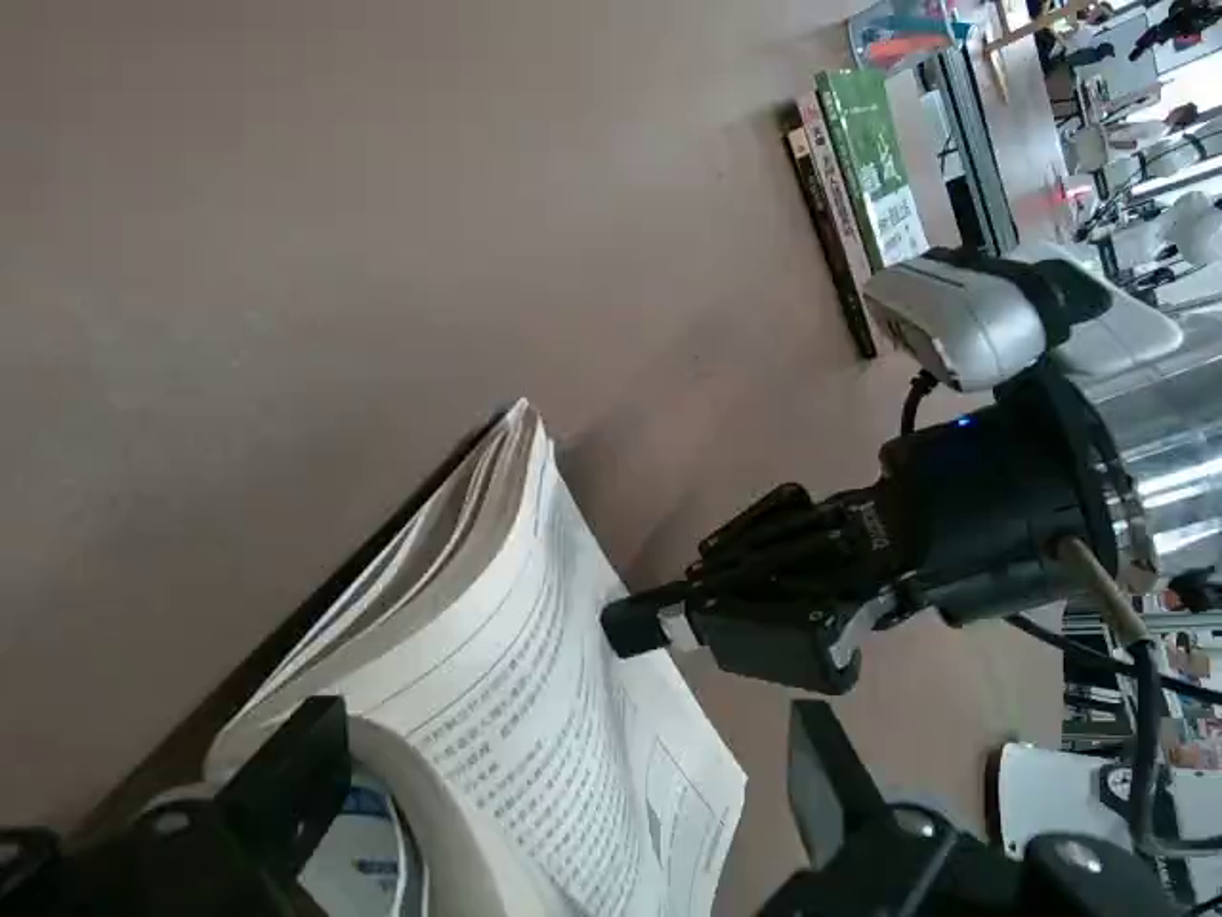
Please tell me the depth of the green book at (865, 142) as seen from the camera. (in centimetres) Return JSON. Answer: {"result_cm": 63.4}
